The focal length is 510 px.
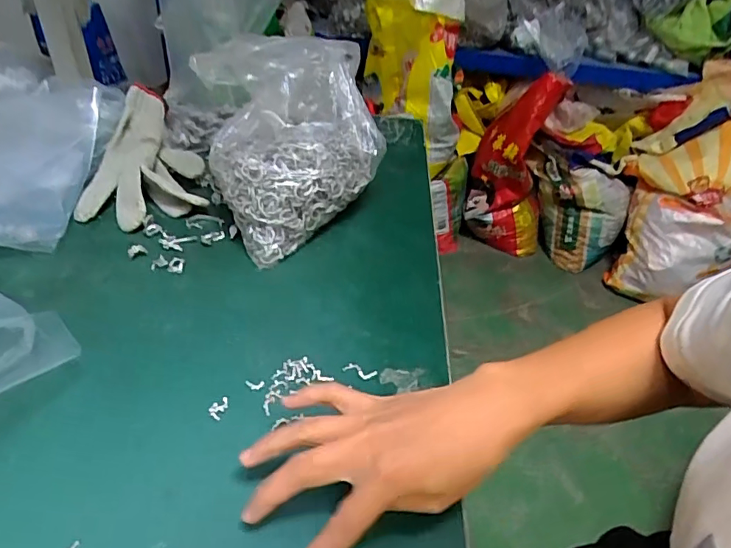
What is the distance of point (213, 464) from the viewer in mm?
320

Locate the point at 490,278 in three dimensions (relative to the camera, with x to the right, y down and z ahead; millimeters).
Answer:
(400, 13, 1622)

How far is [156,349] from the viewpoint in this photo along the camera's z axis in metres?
0.39

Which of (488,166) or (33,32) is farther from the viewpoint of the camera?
(488,166)

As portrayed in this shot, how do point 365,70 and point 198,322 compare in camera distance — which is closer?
point 198,322

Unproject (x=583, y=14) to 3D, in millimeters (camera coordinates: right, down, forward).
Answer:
(688, -820, 1599)

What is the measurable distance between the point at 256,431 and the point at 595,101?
1.68m

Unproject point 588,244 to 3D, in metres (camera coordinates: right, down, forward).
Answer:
(0.742, -0.097, 1.686)

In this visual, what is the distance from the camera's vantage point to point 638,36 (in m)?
1.58

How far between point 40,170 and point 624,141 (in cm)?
172.1

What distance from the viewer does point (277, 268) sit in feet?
1.53

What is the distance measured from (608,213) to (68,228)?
157.7 cm

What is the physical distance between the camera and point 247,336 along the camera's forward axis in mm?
397

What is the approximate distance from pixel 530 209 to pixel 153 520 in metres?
1.62

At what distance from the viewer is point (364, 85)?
153.1cm

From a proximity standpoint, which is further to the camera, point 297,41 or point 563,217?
point 563,217

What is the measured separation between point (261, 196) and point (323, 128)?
9.9 centimetres

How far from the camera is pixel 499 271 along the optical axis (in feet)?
5.49

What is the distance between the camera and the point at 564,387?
0.32 metres

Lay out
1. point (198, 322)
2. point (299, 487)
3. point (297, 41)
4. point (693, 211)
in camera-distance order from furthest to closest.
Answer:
point (693, 211)
point (297, 41)
point (198, 322)
point (299, 487)

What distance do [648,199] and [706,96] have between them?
37.5cm

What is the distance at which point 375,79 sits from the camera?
1.53 metres

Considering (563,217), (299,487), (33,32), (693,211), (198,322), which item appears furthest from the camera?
(563,217)
